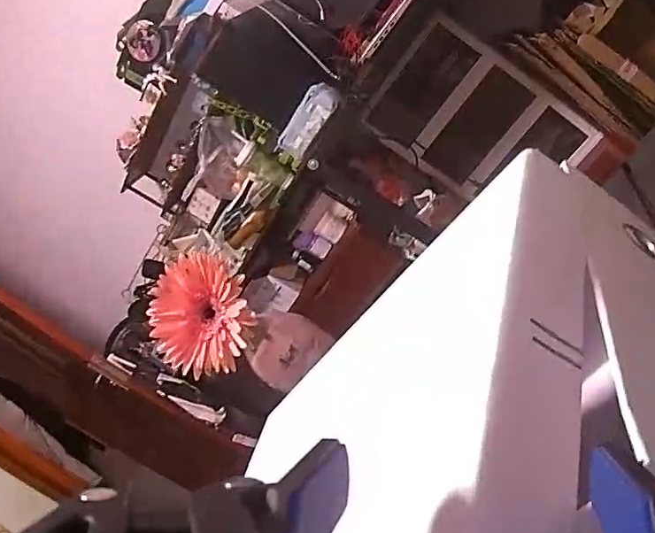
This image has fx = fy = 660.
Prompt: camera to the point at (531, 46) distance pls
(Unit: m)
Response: 1.60 m

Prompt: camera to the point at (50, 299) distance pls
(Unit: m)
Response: 2.99 m

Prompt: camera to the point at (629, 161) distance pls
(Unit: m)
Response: 0.52 m

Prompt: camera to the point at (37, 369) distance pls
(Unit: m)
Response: 3.04 m

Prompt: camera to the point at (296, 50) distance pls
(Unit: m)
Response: 1.89 m

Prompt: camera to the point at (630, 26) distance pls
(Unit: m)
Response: 1.59 m

